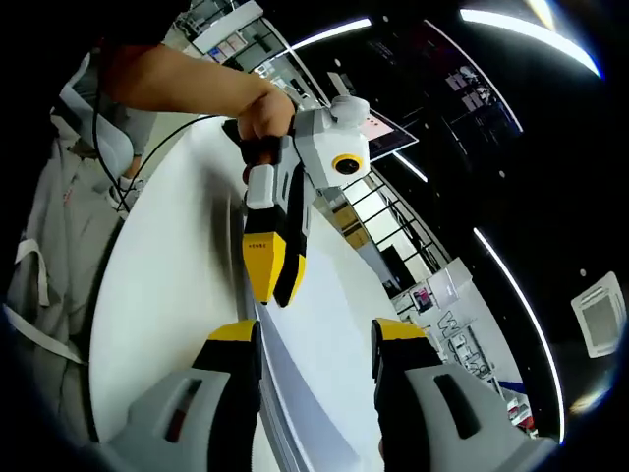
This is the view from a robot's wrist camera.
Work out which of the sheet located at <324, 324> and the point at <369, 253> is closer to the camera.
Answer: the sheet located at <324, 324>
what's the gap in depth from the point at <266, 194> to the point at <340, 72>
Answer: 419.7 cm
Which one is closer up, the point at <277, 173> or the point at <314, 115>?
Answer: the point at <277, 173>
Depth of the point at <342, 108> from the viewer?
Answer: 15.8 cm
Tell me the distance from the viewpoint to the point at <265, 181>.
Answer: 13.8 cm
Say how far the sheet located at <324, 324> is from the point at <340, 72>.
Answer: 608.6 cm
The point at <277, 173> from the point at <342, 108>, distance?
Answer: 8.6 cm
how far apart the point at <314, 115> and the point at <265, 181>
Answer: 8.3 cm
